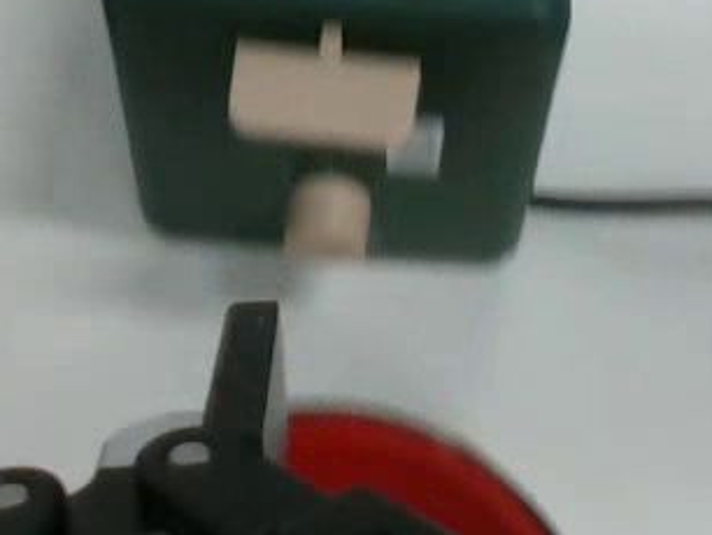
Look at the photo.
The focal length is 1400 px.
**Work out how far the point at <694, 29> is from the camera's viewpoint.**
0.561 metres

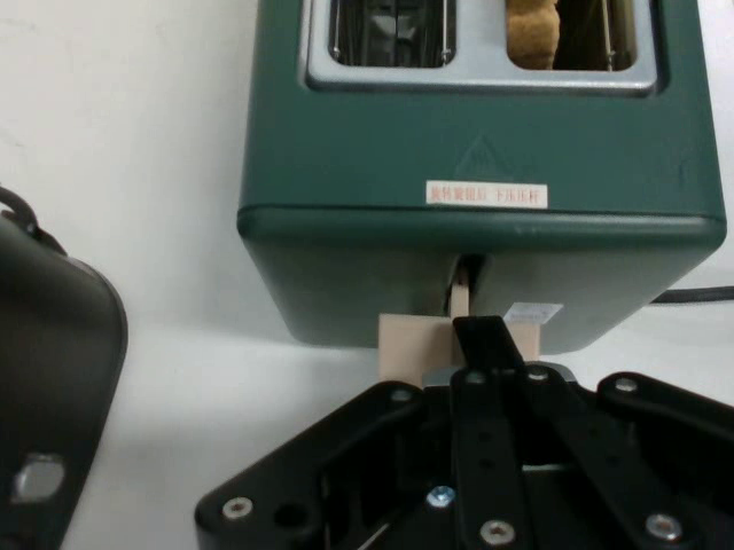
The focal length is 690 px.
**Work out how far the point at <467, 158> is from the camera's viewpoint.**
0.178 metres

